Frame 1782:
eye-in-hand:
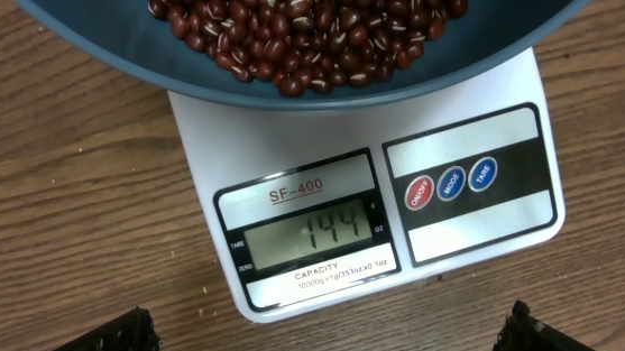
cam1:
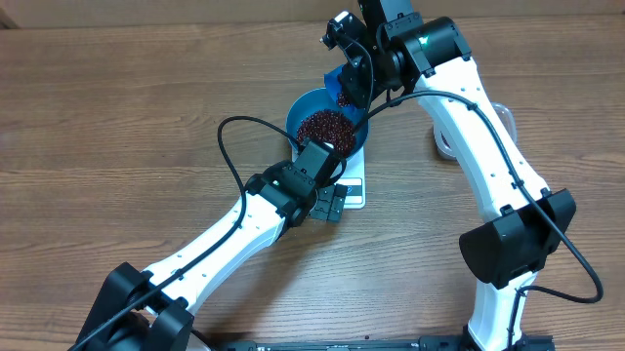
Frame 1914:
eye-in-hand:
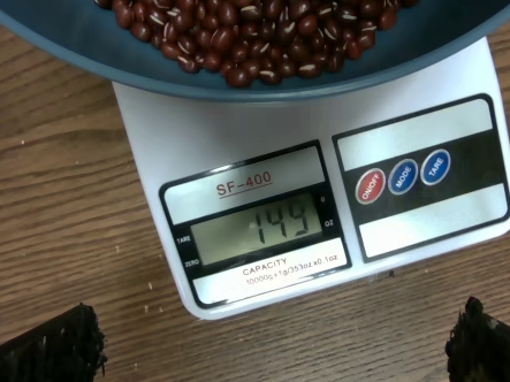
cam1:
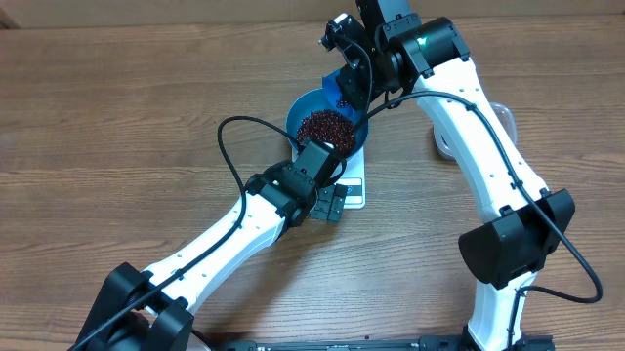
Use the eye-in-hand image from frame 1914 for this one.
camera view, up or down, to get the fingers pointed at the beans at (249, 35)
up
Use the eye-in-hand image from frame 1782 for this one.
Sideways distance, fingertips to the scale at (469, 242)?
right: 6.0 cm
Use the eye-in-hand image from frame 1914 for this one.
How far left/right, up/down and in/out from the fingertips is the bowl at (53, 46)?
left: 4.3 cm, up: 6.7 cm, forward: 0.5 cm
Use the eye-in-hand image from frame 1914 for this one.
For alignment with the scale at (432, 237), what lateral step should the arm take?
right: 6.5 cm
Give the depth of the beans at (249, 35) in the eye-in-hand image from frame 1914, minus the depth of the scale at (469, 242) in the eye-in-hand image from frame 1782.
-4.0 cm
